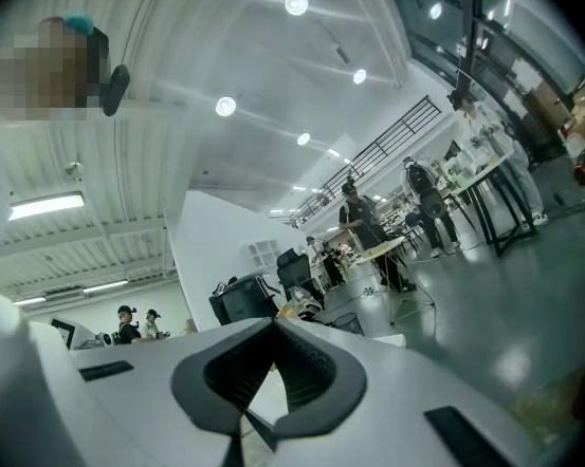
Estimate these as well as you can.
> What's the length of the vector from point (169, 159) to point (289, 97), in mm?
4793 mm
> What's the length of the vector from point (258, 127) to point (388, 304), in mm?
6096 mm
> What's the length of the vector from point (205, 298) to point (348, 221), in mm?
2290 mm
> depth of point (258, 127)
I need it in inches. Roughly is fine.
195 in
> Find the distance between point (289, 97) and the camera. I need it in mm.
4400 mm
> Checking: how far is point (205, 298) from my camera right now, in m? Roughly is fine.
1.91 m
